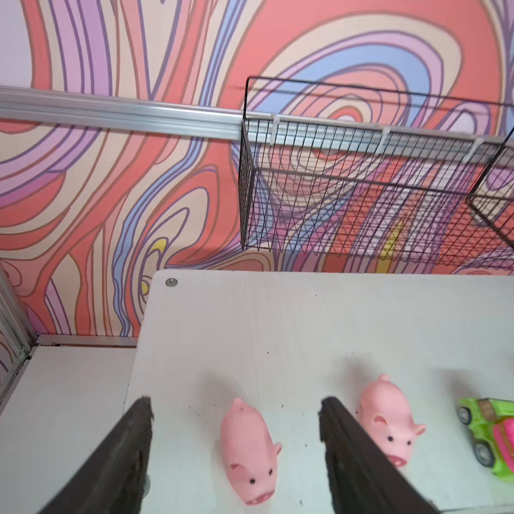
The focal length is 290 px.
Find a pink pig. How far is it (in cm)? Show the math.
Location: (249, 450)
Edges: (223, 454), (281, 447)
Size in pixels = √((281 − 223)² + (454 − 447)²) = 58 px
Actual size ≈ 3.4 cm
Depth = focal length × actual size ÷ size in pixels = 290 × 3.4 ÷ 58 = 17.0 cm
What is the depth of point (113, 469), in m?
0.07
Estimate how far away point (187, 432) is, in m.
0.19
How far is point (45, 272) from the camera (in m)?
0.55
